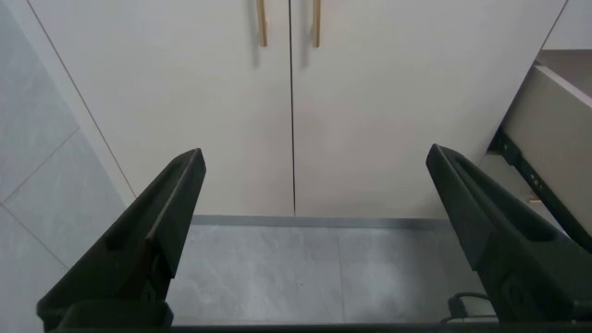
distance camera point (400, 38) 43.7 cm, roughly.
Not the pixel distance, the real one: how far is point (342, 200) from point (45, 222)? It comes to 55.8 cm.
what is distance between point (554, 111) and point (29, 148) Around 83.8 cm, point to point.
